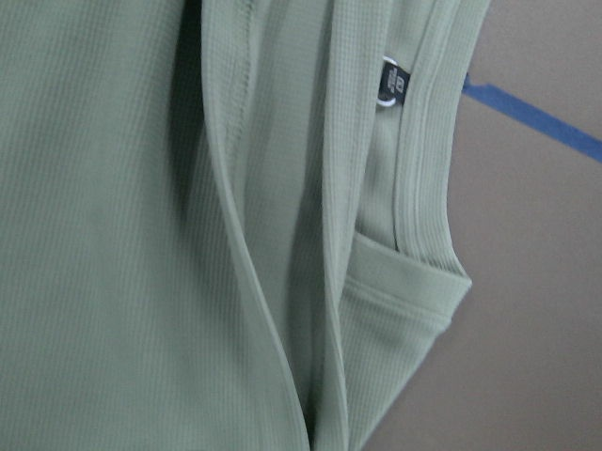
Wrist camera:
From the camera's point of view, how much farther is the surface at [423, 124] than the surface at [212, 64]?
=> 1.2 inches
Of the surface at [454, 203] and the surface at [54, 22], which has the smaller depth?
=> the surface at [54, 22]
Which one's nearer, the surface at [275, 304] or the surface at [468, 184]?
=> the surface at [275, 304]
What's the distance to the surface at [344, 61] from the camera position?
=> 7.1 inches
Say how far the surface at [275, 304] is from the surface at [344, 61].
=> 4.1 inches
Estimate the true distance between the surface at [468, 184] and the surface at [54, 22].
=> 7.3 inches
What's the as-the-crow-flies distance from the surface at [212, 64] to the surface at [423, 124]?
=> 3.7 inches
